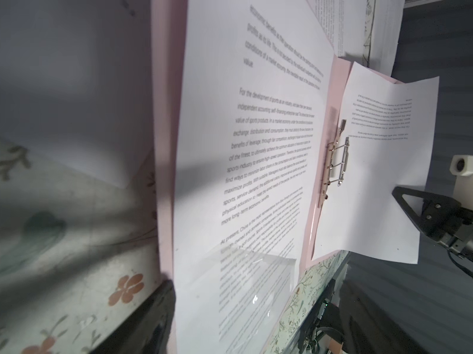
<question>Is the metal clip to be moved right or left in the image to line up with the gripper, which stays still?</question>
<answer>left</answer>
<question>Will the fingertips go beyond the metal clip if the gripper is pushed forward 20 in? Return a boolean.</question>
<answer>true</answer>
